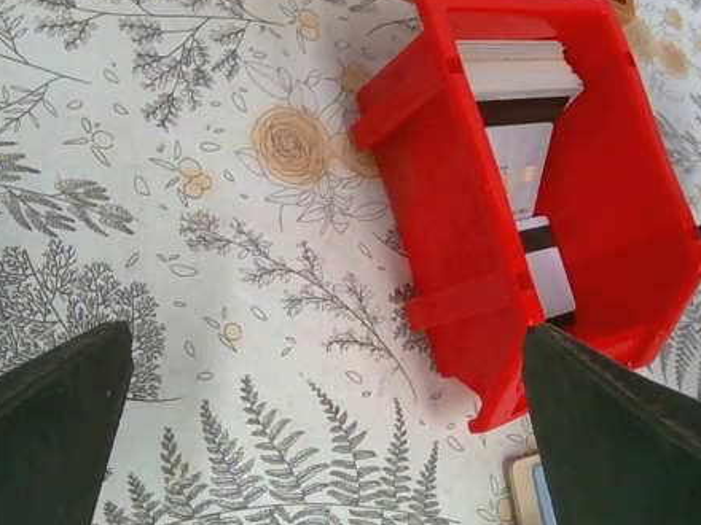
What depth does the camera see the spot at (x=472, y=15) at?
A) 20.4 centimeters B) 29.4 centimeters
B) 29.4 centimeters
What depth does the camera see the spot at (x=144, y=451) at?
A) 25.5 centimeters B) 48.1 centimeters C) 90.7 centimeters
A) 25.5 centimeters
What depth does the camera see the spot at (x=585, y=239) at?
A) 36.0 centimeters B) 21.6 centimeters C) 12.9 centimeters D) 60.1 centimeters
A) 36.0 centimeters
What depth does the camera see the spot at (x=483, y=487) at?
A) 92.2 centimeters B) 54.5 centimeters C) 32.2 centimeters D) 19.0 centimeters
C) 32.2 centimeters
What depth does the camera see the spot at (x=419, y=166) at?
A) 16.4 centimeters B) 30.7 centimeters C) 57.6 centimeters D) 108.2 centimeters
B) 30.7 centimeters
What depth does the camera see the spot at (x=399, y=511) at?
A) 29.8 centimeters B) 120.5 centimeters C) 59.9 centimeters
A) 29.8 centimeters
